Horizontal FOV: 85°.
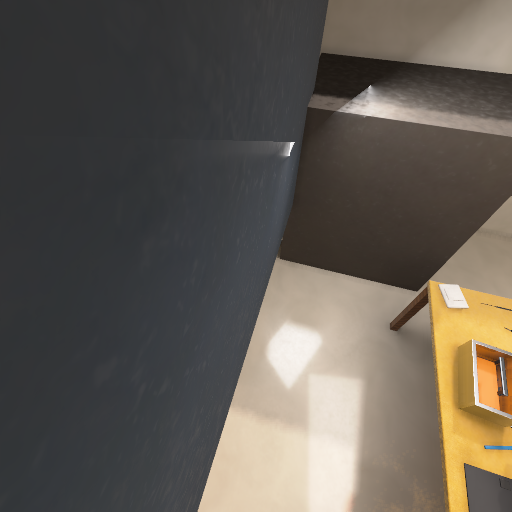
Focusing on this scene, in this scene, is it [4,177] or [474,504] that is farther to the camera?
[474,504]

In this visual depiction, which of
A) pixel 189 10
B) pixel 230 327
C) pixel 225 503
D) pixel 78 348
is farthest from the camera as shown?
pixel 225 503

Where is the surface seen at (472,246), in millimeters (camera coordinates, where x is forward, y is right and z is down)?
(3093, 2411, -106)

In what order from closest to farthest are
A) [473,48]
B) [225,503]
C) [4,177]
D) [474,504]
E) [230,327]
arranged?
[4,177]
[230,327]
[474,504]
[225,503]
[473,48]

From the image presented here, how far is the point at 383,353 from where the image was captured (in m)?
2.393

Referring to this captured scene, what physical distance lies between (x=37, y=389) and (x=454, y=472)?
1834mm

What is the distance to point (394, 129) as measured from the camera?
1.636 m

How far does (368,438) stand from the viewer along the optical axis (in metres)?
2.030

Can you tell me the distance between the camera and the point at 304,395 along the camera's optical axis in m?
2.196

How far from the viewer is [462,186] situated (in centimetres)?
178.7

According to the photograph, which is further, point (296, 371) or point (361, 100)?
point (296, 371)

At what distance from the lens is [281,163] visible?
120.0cm

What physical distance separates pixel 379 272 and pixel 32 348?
9.263 ft

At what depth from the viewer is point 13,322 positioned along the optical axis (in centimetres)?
19.2

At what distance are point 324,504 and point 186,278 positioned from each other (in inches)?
84.82

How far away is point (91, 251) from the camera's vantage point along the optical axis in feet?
0.809

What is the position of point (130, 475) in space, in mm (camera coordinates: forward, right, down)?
(439, -198, 347)

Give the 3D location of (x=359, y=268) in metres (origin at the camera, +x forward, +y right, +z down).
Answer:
(2.721, 1.014, 0.122)

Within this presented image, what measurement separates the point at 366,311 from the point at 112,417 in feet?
8.545

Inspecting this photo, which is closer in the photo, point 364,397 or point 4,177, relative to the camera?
point 4,177

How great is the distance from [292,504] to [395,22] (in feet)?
11.304

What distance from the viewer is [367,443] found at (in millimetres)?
2012

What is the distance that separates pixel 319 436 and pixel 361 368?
0.632 m
